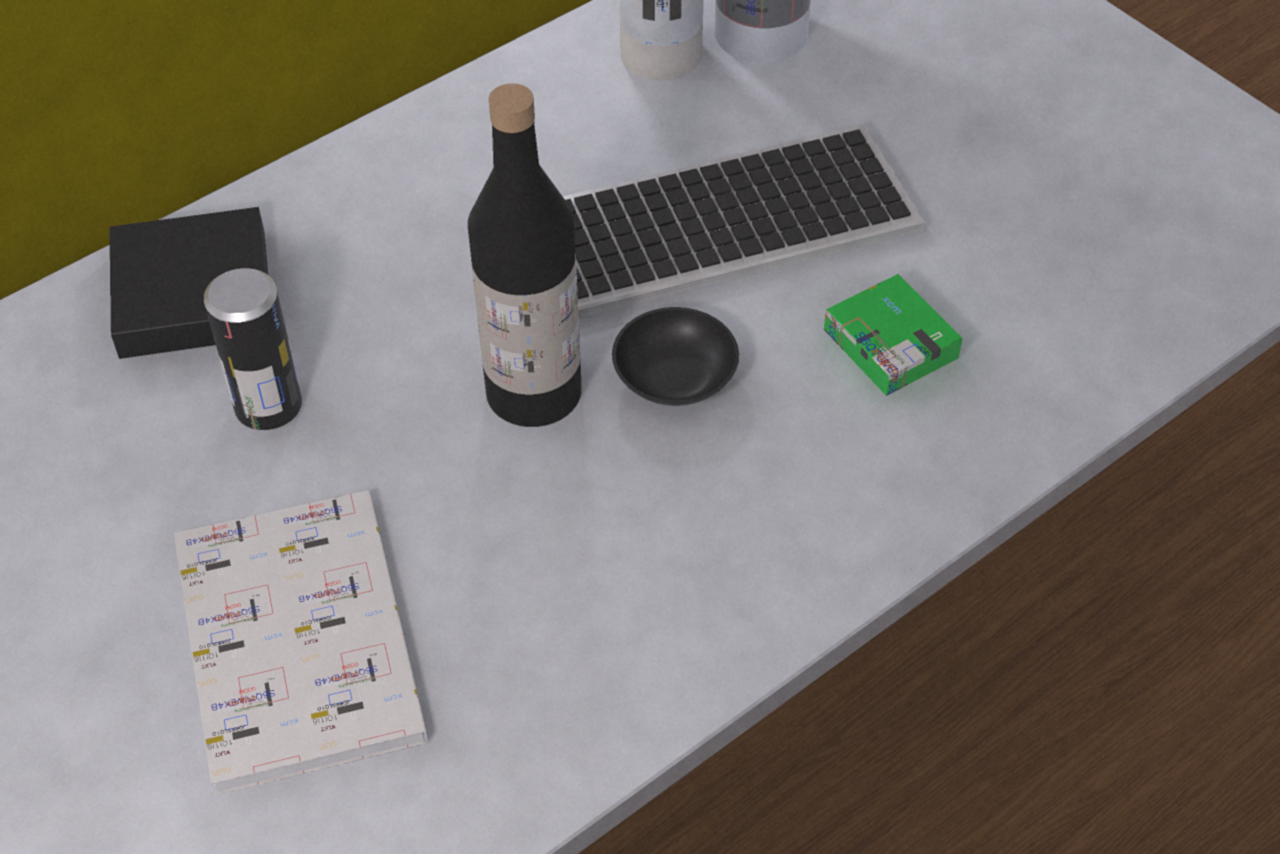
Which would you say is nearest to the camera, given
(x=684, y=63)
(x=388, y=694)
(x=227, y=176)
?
(x=388, y=694)

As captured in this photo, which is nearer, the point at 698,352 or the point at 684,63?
the point at 698,352

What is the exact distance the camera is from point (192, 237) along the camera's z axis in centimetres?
152.7

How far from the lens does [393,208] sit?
159.1 centimetres

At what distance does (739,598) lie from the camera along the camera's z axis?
1338mm

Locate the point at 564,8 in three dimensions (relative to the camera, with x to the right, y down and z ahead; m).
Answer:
(-0.088, -0.487, 2.153)

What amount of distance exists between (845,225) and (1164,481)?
3.297 ft

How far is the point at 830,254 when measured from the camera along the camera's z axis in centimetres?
155.1

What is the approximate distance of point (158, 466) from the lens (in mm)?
1416

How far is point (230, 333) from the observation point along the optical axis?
134.5 cm

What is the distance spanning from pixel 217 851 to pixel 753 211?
27.06 inches

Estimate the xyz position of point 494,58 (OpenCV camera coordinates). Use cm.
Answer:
(-13.5, -34.1, 171.4)

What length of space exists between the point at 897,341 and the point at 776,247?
0.144 m

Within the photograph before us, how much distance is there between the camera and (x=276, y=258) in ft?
5.099

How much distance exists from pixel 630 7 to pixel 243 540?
0.610 meters

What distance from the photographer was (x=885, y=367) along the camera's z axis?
1.441 m

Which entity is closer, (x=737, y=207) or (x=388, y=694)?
(x=388, y=694)

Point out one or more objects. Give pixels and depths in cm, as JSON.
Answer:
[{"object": "bowl", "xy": [675, 355], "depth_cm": 147.9}, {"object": "book", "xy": [296, 642], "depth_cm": 129.6}]
